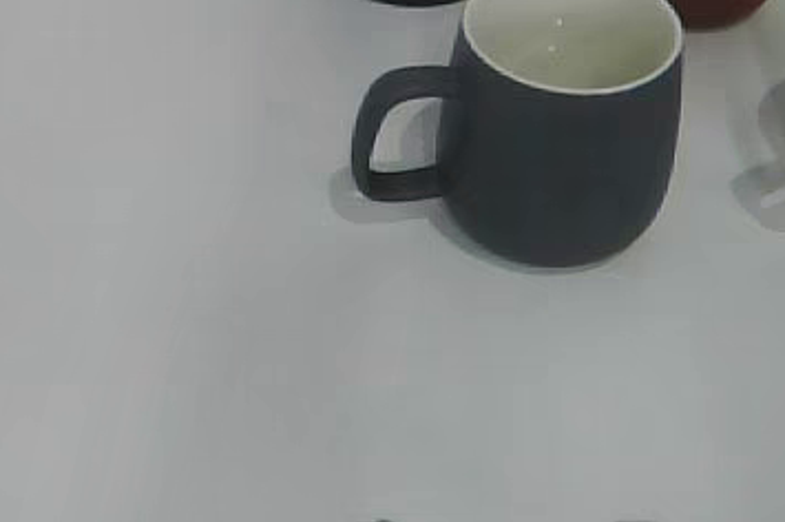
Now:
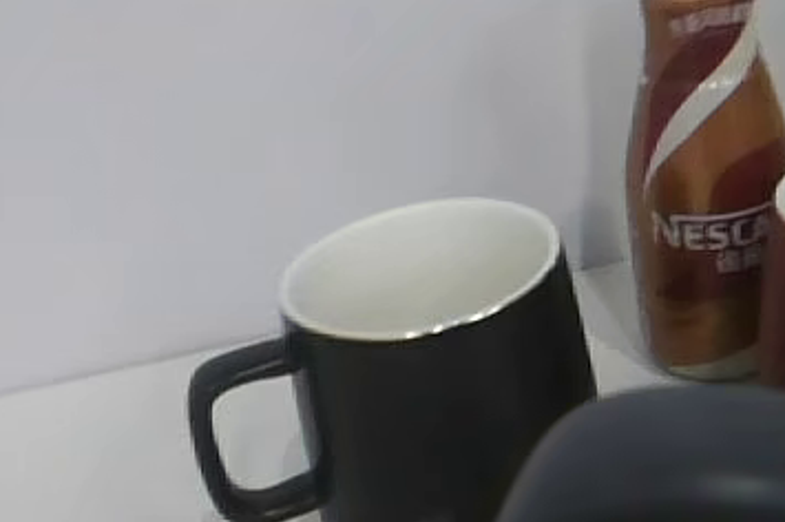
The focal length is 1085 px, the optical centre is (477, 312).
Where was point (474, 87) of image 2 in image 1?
out of view
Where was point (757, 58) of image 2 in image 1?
out of view
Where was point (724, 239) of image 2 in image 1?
out of view
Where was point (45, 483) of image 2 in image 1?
out of view
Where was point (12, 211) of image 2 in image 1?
out of view
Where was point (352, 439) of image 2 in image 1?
out of view
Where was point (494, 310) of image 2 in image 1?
out of view
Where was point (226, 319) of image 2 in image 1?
out of view
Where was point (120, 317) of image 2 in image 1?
out of view
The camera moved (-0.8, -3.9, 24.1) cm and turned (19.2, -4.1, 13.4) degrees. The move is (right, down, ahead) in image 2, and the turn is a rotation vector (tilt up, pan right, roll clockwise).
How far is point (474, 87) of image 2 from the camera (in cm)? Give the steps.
Match in image 1: out of view, so can't triangulate
Estimated depth ≈ 42.7 cm
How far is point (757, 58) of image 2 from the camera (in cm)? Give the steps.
Match in image 1: out of view, so can't triangulate
Estimated depth ≈ 33.7 cm
